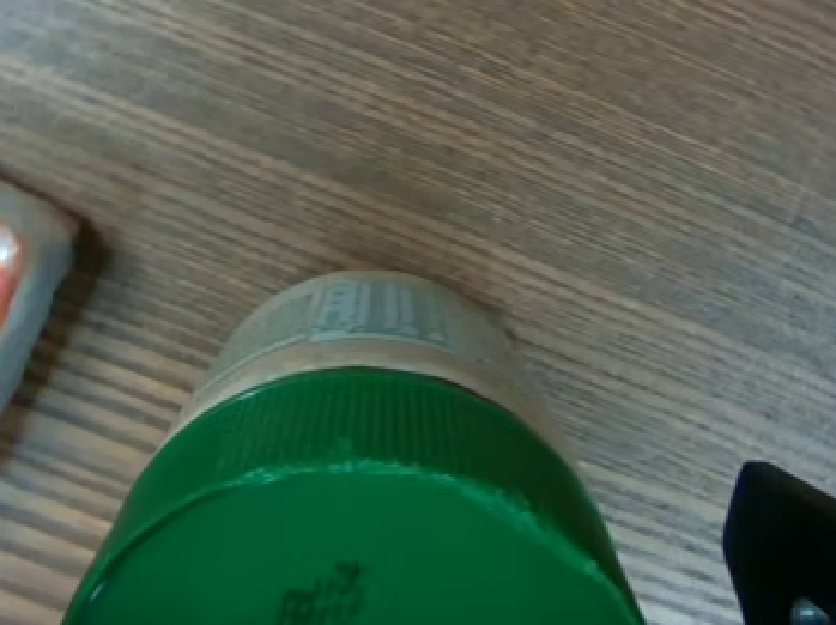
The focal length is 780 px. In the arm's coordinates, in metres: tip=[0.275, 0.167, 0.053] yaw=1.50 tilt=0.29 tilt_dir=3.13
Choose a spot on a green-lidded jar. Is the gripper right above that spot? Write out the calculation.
Green-lidded jar: pixel (362, 513)
Going straight down, the gripper lands at: (350, 498)
Gap right in the picture: about 0.001 m
Gap up in the picture: about 0.010 m
Picture right, in the arm's axes = (cos(yaw), sin(yaw)) = (cos(1.50), sin(1.50)) = (0.071, 0.997)
Picture up, in the arm's axes = (-sin(yaw), cos(yaw)) = (-0.997, 0.071)
Move = gap right * picture right + gap up * picture up = 0.001 * (0.071, 0.997) + 0.010 * (-0.997, 0.071) = (-0.010, 0.002) m
Target = tip + move = (0.275, 0.167) + (-0.010, 0.002) = (0.265, 0.169) m
Distance to move = sqrt((-0.010)^2 + 0.002^2) = 0.010 m
Lined up (within 0.02 m)? 0.010 < 0.02, so yes
